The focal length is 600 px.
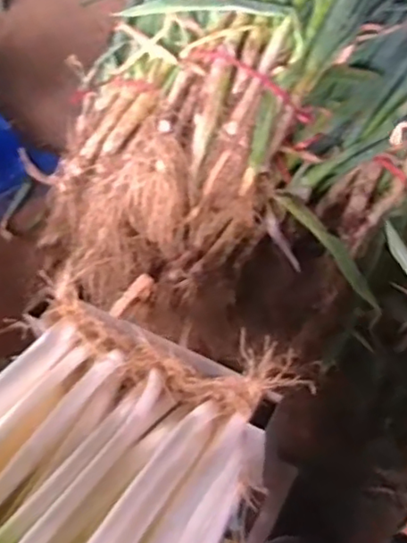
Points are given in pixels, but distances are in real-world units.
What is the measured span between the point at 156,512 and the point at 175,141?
485mm

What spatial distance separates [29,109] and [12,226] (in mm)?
320

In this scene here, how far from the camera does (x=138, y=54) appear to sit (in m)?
0.997

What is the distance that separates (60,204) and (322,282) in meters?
0.434

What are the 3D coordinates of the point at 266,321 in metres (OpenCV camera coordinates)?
(0.097, 0.075, 0.919)

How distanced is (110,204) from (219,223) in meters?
0.165

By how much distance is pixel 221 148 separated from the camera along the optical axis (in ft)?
2.761

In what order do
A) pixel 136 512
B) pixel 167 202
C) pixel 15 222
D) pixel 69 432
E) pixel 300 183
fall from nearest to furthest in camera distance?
1. pixel 136 512
2. pixel 69 432
3. pixel 167 202
4. pixel 300 183
5. pixel 15 222

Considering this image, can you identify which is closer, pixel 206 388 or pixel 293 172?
pixel 206 388

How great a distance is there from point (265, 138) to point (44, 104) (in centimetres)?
64.3

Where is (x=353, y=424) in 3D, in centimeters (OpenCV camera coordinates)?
(21.9, 22.2, 88.4)

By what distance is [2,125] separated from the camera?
1201mm

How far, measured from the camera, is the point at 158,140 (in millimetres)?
833

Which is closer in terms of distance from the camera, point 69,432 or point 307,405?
point 69,432

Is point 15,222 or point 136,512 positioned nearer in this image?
point 136,512

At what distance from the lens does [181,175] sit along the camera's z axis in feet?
2.793

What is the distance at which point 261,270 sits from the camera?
92.0 cm

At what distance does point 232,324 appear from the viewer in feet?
2.849

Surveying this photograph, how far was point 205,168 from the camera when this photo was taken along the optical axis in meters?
0.863

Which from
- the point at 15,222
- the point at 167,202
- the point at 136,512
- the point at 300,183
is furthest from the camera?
the point at 15,222

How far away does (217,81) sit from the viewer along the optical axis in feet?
2.803

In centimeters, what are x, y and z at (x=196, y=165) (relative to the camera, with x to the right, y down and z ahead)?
(-0.9, -15.4, 85.5)

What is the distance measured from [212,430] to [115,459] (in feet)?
0.315
